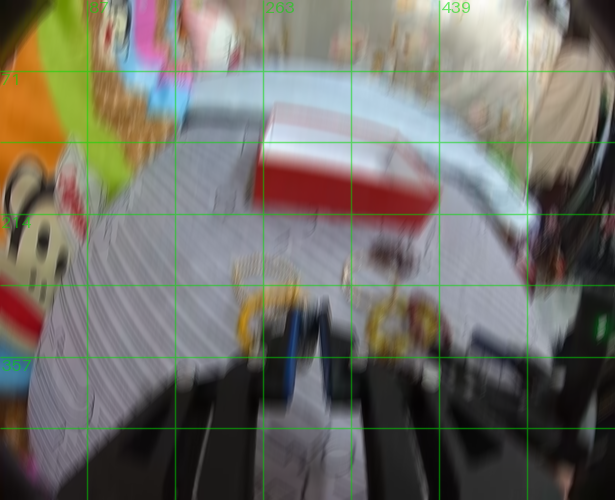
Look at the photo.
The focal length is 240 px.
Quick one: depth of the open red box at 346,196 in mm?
Around 259 mm.

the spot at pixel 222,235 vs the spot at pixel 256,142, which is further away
Probably the spot at pixel 256,142.

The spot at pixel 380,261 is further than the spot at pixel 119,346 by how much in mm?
Depth difference is 120 mm.

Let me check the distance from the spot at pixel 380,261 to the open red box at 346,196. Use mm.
Around 81 mm.

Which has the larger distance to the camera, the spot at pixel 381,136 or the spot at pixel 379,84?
The spot at pixel 379,84, I'd say.

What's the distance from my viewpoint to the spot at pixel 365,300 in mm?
Roughly 214 mm from the viewpoint.

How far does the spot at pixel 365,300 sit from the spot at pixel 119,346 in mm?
Looks like 221 mm.

